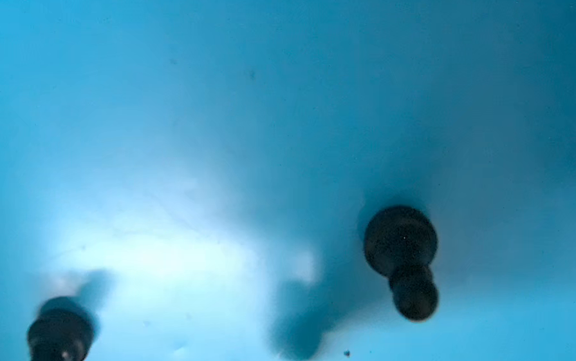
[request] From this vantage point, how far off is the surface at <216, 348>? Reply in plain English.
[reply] Somewhere near 11.4 cm.
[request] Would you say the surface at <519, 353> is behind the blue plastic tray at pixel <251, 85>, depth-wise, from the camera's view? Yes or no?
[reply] Yes.
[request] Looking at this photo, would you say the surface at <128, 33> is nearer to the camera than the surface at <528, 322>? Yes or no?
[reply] Yes.
